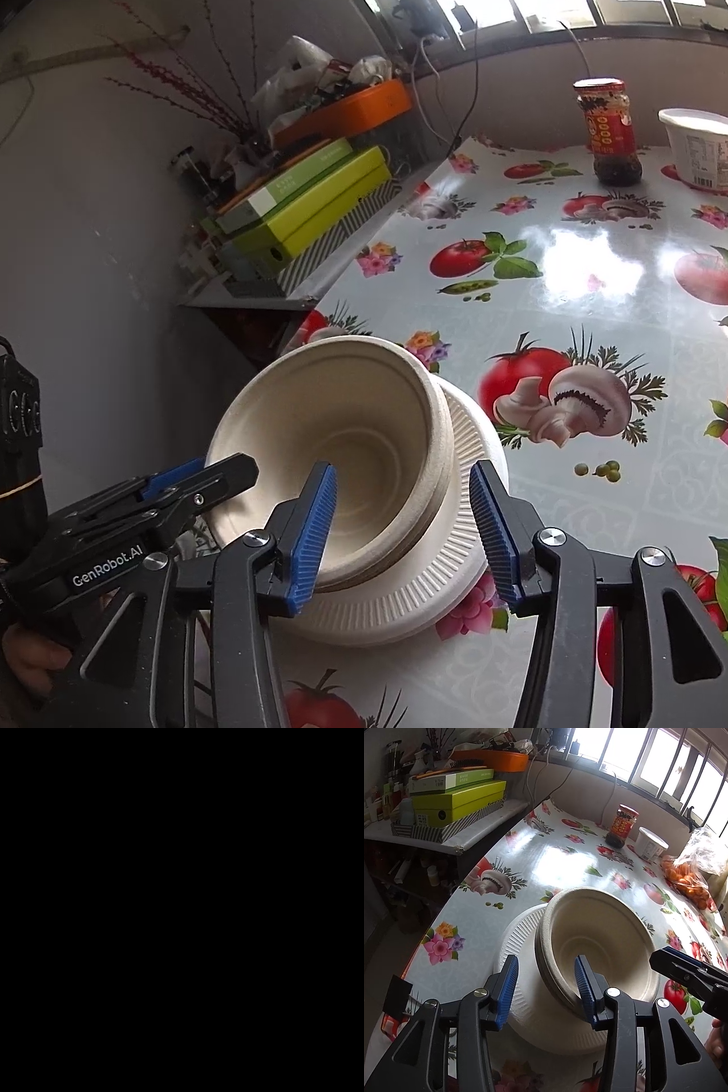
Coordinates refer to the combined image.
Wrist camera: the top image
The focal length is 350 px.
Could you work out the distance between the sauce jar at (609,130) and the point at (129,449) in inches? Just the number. 51.3
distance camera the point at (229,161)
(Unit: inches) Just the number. 31.3
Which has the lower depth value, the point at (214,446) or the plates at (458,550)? plates at (458,550)
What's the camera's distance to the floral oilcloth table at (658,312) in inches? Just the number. 7.1
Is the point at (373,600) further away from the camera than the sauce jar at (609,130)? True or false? false
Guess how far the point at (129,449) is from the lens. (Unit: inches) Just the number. 35.3
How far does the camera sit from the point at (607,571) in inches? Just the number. 2.3
